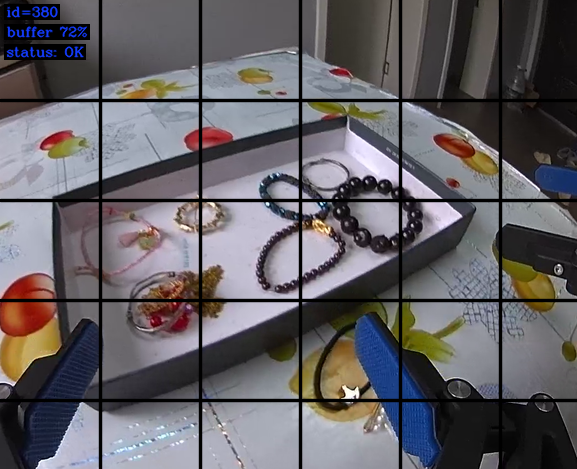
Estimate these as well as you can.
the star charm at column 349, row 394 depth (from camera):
176 mm.
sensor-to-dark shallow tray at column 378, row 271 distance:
199 mm.
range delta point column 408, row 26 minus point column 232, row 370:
1735 mm.
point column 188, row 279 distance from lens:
217 mm.
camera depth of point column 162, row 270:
229 mm.
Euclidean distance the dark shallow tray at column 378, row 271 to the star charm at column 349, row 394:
73 mm.
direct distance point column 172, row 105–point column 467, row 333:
445 mm.
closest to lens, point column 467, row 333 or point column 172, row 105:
Point column 467, row 333.
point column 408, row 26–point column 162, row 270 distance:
2401 mm.
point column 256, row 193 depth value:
298 mm.
